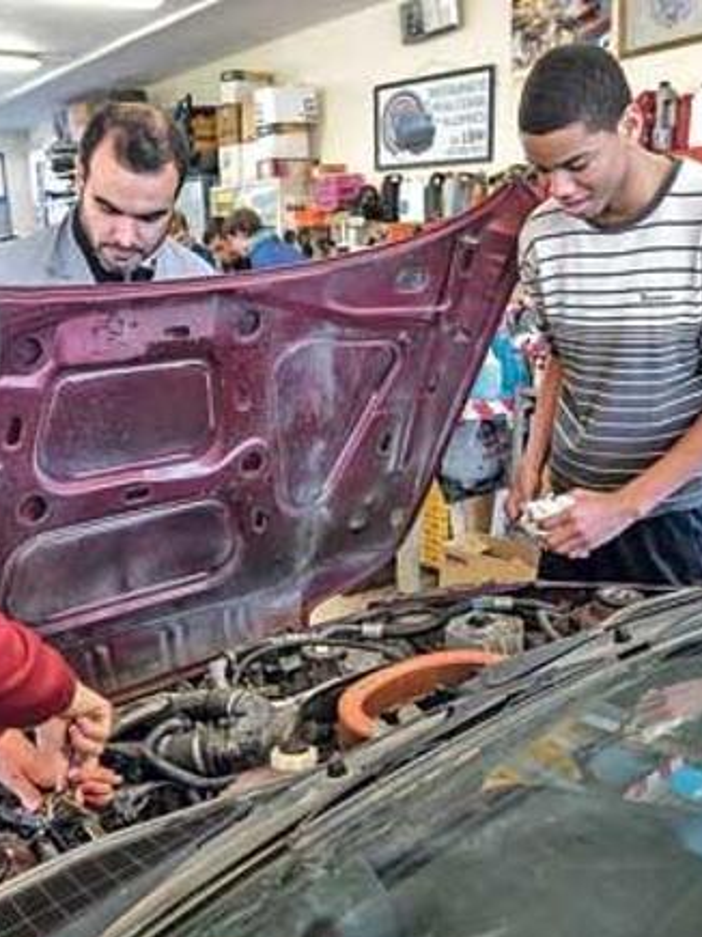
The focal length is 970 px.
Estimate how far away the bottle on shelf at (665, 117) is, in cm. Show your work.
Endpoints: (669, 83), (658, 152)
Physical size: about 31.7 cm
Size in pixels = sqrt((669 - 658)^2 + (152 - 83)^2) = 70 px
Depth = focal length * physical size / size in pixels = 970 * 31.7 / 70 = 439.3 cm
